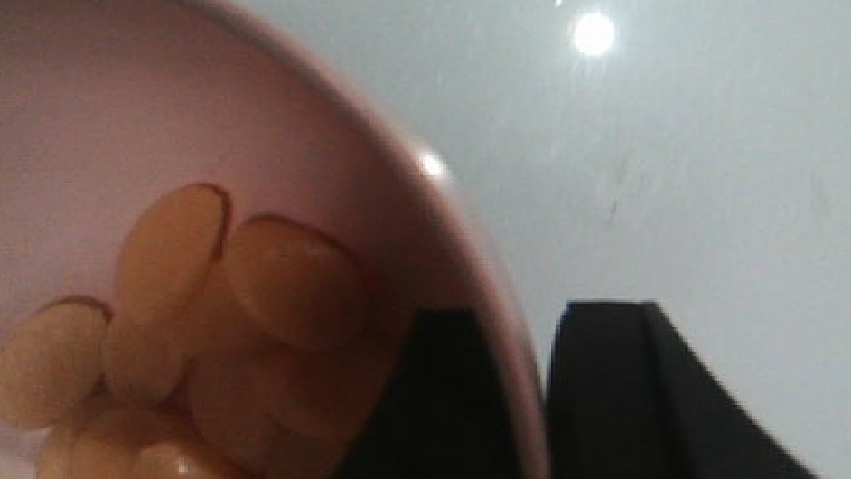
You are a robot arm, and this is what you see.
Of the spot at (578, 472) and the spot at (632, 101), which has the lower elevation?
the spot at (632, 101)
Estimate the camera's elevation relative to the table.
30.7 cm
